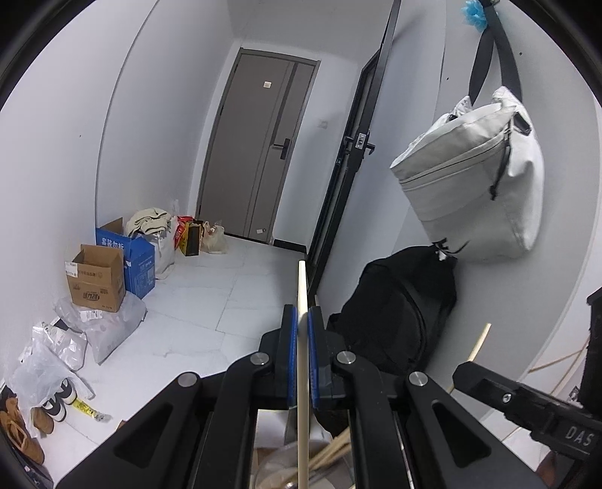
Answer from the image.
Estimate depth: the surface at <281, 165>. 2.129 meters
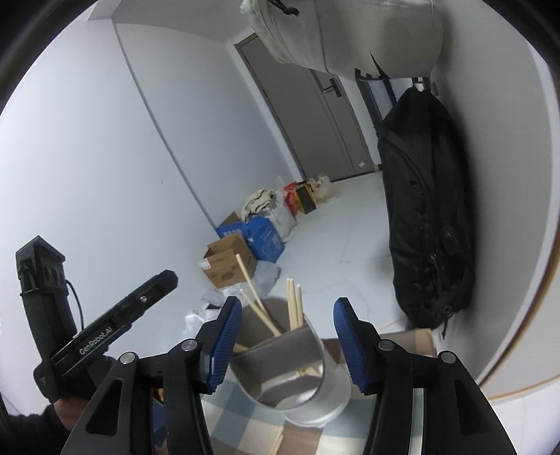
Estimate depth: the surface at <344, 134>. 2.096 meters
